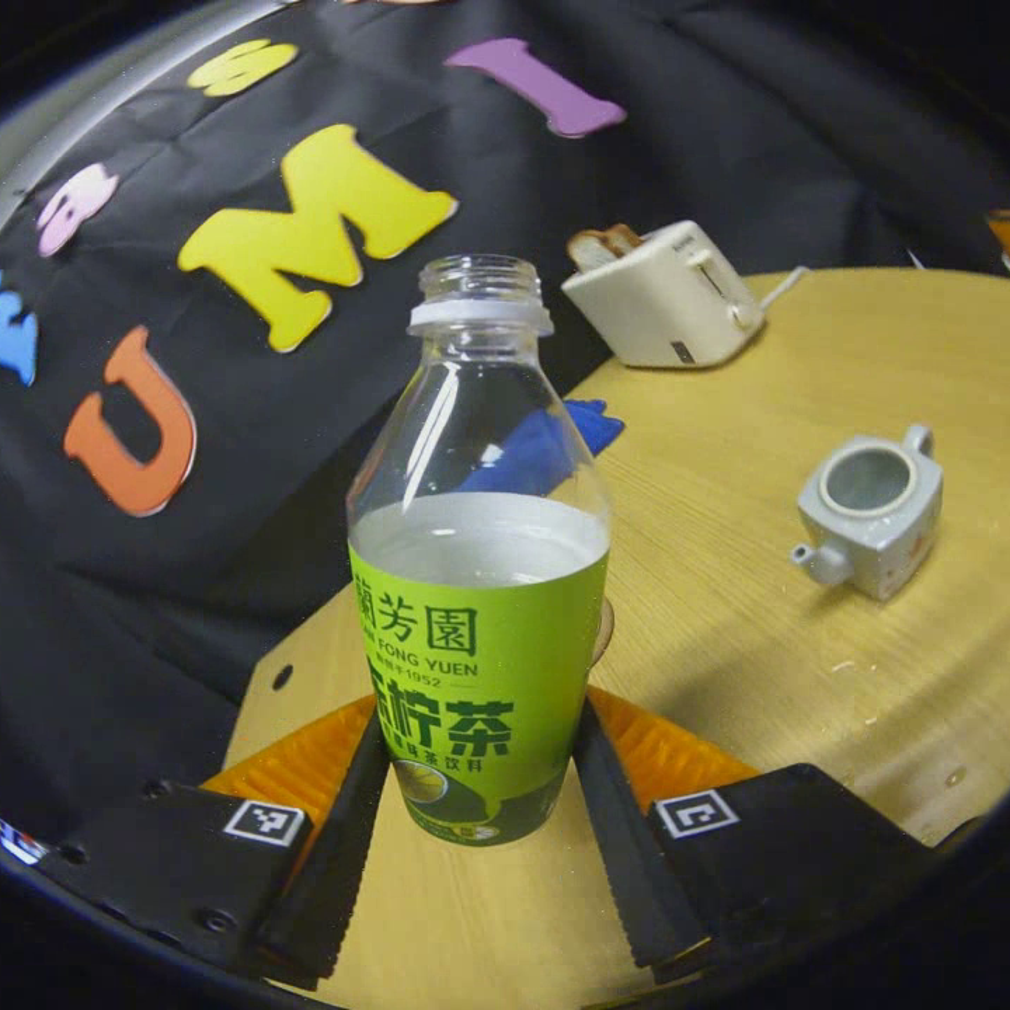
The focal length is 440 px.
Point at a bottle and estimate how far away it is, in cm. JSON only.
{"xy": [476, 495], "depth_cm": 8.3}
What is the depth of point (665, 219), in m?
0.48
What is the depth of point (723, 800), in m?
0.06
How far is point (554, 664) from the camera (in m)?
0.09
